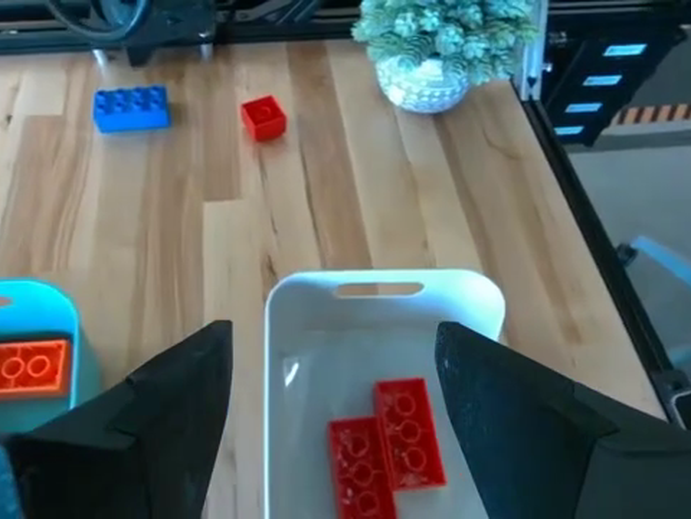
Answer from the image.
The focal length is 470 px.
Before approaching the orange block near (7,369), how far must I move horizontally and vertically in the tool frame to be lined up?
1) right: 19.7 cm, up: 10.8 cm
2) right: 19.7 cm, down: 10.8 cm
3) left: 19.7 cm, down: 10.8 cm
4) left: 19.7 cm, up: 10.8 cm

3)

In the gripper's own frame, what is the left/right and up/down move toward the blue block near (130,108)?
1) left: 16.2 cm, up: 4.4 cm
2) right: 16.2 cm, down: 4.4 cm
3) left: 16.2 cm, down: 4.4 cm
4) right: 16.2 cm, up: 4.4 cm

1)

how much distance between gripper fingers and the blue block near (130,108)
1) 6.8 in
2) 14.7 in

2)

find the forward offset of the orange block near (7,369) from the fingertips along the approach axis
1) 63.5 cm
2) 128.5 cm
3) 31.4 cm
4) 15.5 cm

4)

